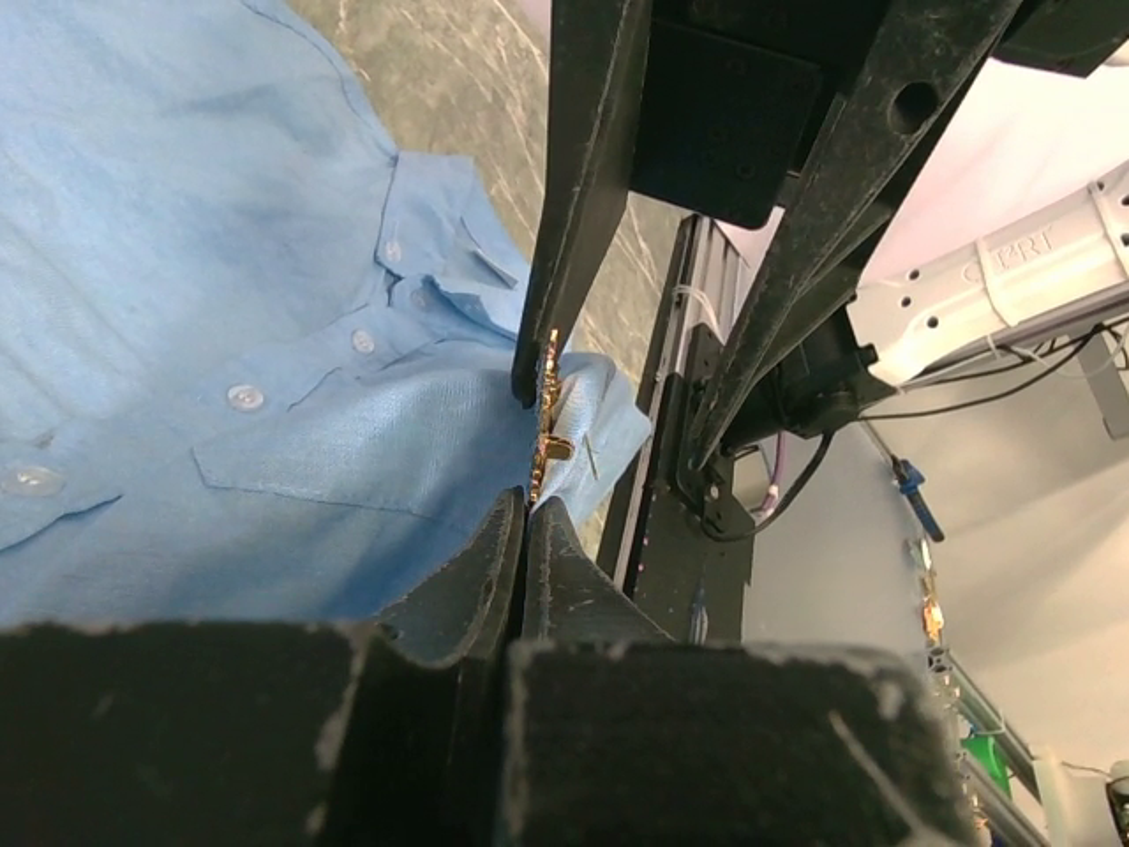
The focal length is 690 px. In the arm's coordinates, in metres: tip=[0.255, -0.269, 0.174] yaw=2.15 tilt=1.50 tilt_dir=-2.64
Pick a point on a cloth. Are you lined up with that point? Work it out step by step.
Cloth: pixel (260, 304)
Going straight down, the gripper lands at: (268, 634)
Offset right in the picture ≈ -0.035 m
Offset up in the picture ≈ 0.129 m
Picture right, in the arm's axes = (cos(yaw), sin(yaw)) = (cos(2.15), sin(2.15)) = (-0.547, 0.837)
Picture up, in the arm's axes = (-sin(yaw), cos(yaw)) = (-0.837, -0.547)
Move = offset right × picture right + offset up × picture up = -0.035 × (-0.547, 0.837) + 0.129 × (-0.837, -0.547) = (-0.089, -0.100) m
New position = tip + move = (0.255, -0.269) + (-0.089, -0.100) = (0.166, -0.369) m
Distance to move = √((-0.089)² + (-0.100)²) = 0.134 m
Lined up (within 0.02 m)? 0.134 ≥ 0.02, so no
